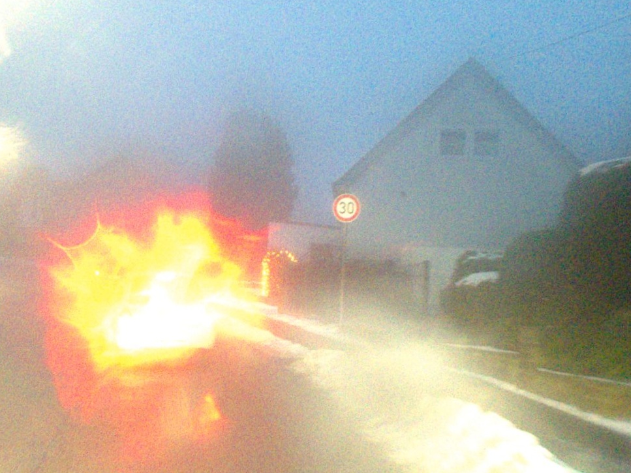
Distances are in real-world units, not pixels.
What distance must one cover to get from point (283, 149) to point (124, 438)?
1413 cm

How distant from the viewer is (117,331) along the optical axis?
51.6ft

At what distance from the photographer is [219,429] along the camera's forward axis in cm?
991

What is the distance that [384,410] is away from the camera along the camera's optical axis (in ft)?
35.4

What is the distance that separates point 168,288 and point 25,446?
7053mm

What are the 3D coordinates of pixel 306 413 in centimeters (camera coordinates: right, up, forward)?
(-10, -181, 1125)

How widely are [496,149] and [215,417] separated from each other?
1197 inches

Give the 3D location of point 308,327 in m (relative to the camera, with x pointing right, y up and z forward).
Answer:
(-0.16, -2.03, 24.76)

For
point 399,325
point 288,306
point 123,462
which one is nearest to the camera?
point 123,462

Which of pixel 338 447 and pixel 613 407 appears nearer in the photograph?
pixel 338 447

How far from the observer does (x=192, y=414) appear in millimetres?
10959

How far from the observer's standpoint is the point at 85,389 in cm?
1327

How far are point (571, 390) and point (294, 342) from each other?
26.6ft

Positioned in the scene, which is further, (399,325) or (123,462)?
(399,325)

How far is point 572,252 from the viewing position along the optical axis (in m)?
11.5

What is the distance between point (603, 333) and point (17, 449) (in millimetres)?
5887

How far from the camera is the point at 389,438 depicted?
963 cm

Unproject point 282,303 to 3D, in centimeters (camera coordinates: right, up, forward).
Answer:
(-100, -192, 3151)

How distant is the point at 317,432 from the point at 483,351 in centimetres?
525

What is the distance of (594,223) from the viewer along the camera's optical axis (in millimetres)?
11130

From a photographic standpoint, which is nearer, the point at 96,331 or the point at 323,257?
the point at 96,331

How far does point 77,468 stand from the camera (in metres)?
7.89

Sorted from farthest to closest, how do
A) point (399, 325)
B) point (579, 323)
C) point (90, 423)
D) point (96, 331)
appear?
point (399, 325) → point (96, 331) → point (579, 323) → point (90, 423)
